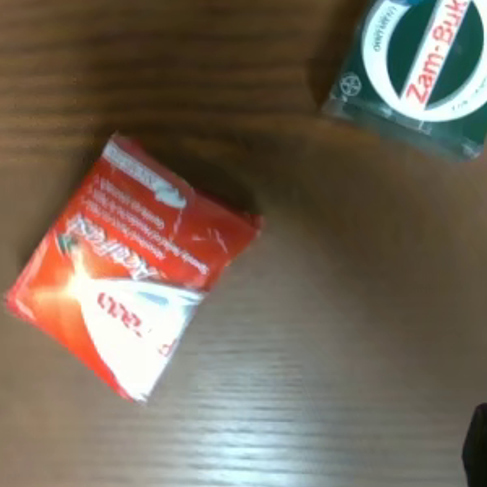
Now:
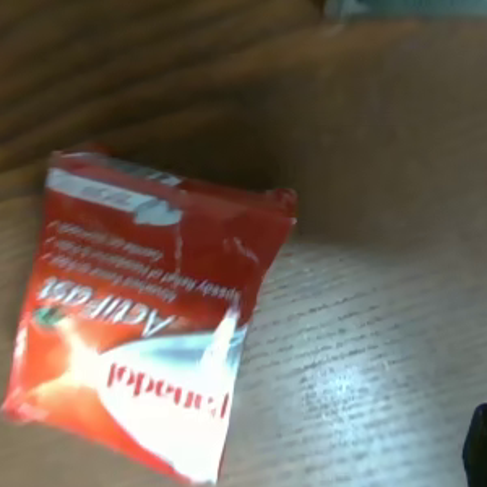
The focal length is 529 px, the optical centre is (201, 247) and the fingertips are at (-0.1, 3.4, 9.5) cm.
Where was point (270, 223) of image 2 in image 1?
[242, 229]
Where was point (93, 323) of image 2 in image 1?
[98, 257]
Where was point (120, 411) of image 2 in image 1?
[94, 329]
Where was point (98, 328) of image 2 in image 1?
[100, 262]
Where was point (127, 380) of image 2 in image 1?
[108, 307]
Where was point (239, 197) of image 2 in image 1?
[227, 206]
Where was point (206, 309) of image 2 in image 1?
[182, 272]
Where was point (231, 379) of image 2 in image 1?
[181, 329]
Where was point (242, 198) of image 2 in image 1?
[229, 208]
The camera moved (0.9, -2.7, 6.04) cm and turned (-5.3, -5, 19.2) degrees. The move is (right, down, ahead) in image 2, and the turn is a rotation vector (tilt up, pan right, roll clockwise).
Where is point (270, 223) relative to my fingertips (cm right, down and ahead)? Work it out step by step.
Match in image 1: (242, 229)
Lens distortion: small
Without the rotation = (242, 229) rotated by (5.3, 5, -19.2) degrees = (272, 160)
Parallax in y = 160 - 223 = -63 px
Pixels from centre = 160 - 247 = -87 px
Depth = (focal length * move down - pixels from centre * move ahead) / parallax = (529 * (-2.7) - (-87) * 6.04) / (-63) = (-1428.3 - (-525.48)) / (-63) = -902.82 / (-63) = 14.3 cm
Right of the camera = (x - centre x) * depth / focal length = (270 - 201) * 14.3 / 529 = 1.9 cm
Down from the camera = (y - centre y) * depth / focal length = (223 - 247) * 14.3 / 529 = -0.6 cm
Offset = (right, down, depth) - fingertips = (1.9, -0.6, 14.3) - (-0.1, 3.4, 9.5) = (2.0, -4.0, 4.8) cm
Would the fingertips close on that exact spot? no
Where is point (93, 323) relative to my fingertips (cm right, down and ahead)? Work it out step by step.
Match in image 1: (98, 257)
Lens distortion: small
Without the rotation = (98, 257) rotated by (5.3, 5, -19.2) degrees = (145, 234)
Parallax in y = 234 - 323 = -89 px
Pixels from centre = 234 - 247 = -13 px
Depth = (focal length * move down - pixels from centre * move ahead) / parallax = (529 * (-2.7) - (-13) * 6.04) / (-89) = (-1428.3 - (-78.52)) / (-89) = -1349.78 / (-89) = 15.2 cm
Right of the camera = (x - centre x) * depth / focal length = (93 - 201) * 15.2 / 529 = -3.1 cm
Down from the camera = (y - centre y) * depth / focal length = (323 - 247) * 15.2 / 529 = 2.2 cm
Offset = (right, down, depth) - fingertips = (-3.1, 2.2, 15.2) - (-0.1, 3.4, 9.5) = (-3.0, -1.2, 5.7) cm
Would the fingertips close on that exact spot? no
